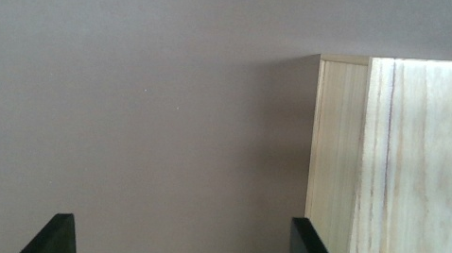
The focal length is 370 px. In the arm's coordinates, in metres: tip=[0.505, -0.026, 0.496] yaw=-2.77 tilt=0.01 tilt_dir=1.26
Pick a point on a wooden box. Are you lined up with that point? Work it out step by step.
Wooden box: at (406, 199)
Spot straight below the gripper: (203, 107)
Offset right in the image ≈ 0.262 m
Offset up in the image ≈ -0.100 m
Image right, in the arm's axes = (cos(yaw), sin(yaw)) = (cos(-2.77), sin(-2.77)) = (-0.932, -0.363)
Image up, in the arm's axes = (-sin(yaw), cos(yaw)) = (0.363, -0.932)
Move = offset right · image right + offset up · image up = 0.262 · (-0.932, -0.363) + (-0.100) · (0.363, -0.932) = (-0.280, -0.002) m
Target = tip + move = (0.505, -0.026) + (-0.280, -0.002) = (0.225, -0.028) m
Length of the move = √((-0.280)² + (-0.002)²) = 0.280 m
Lined up (within 0.02 m)? 0.280 ≥ 0.02, so no
